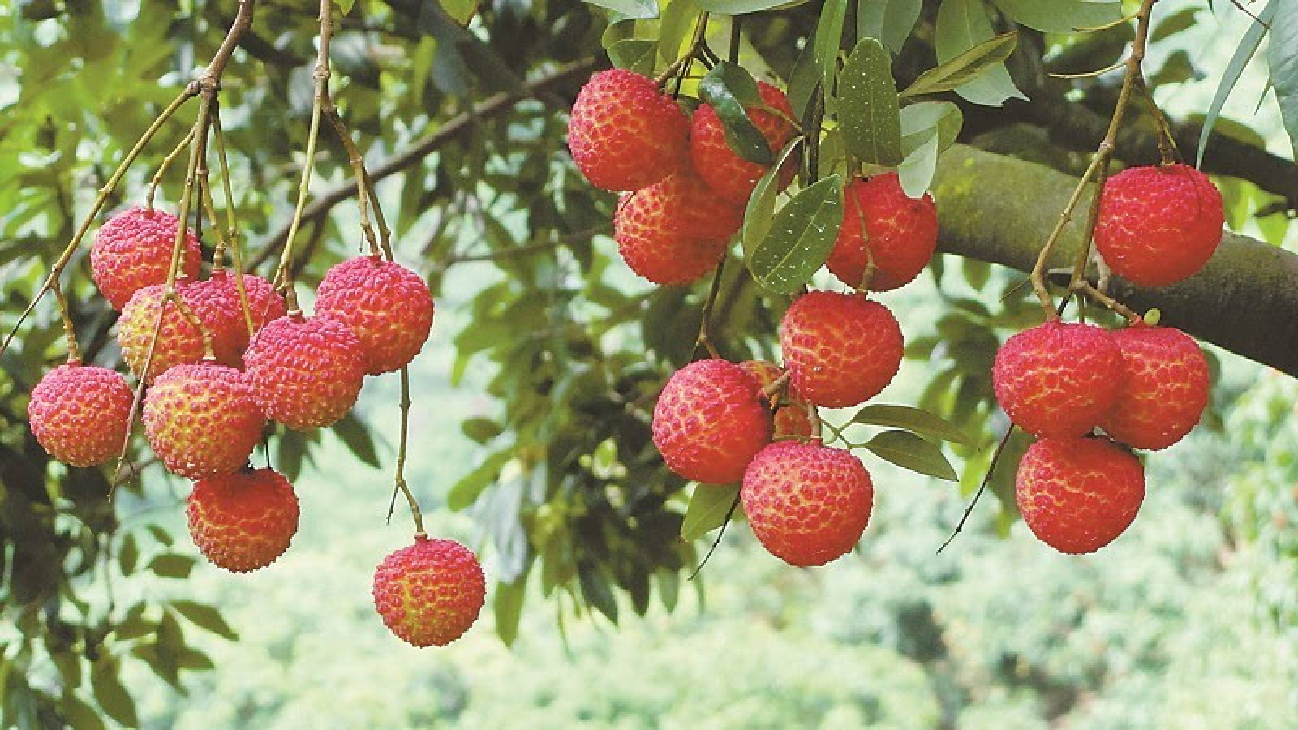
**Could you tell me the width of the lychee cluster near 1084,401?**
0.063 meters

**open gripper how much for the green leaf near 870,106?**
0.015 meters

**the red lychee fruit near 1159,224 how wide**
0.033 meters

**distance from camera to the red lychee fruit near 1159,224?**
0.601 meters

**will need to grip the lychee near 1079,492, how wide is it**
0.035 meters

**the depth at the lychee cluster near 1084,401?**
0.587 meters

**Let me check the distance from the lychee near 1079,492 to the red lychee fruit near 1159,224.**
0.074 meters

